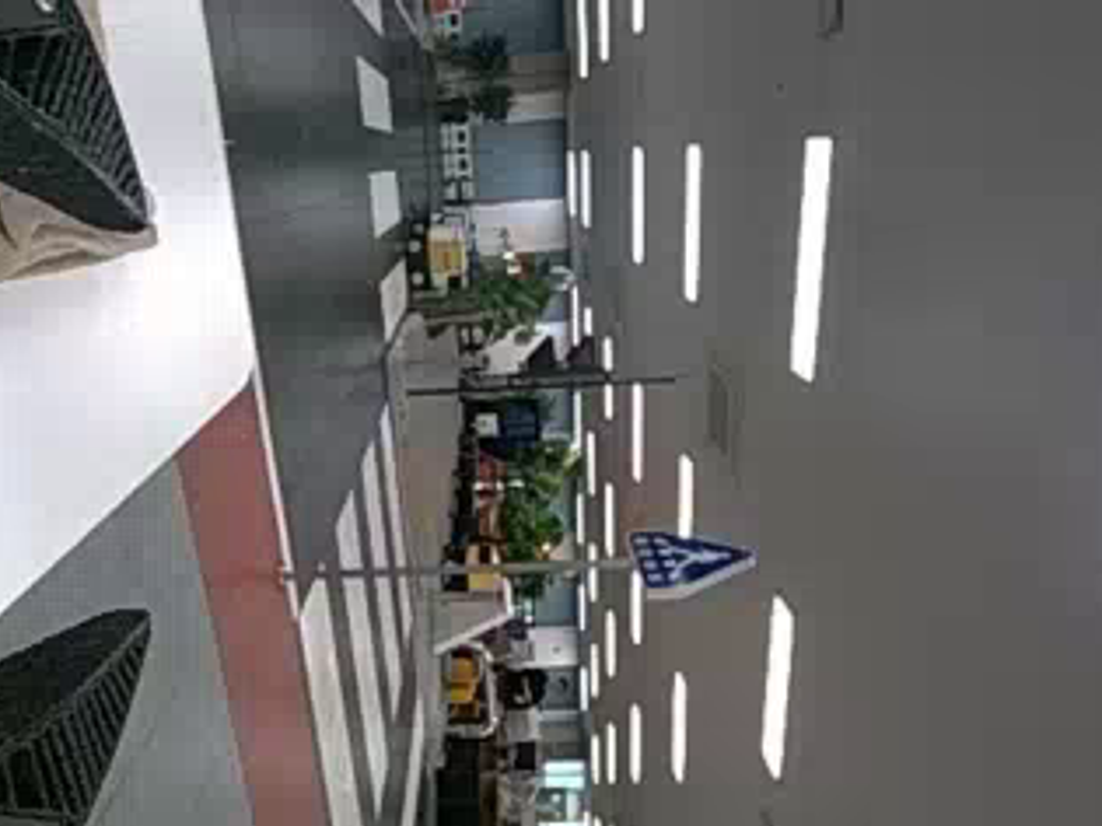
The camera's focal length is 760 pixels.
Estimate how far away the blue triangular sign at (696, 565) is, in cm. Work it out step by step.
True span ≈ 46.7 cm
Opposite edges: (638, 565), (753, 565)
Span in the image = 753 - 638 = 115 px
Distance = focal length × true span / span in the image = 760 × 46.7 / 115 = 308.6 cm
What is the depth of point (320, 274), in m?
4.562
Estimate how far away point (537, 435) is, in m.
14.259
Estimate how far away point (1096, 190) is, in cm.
208.7
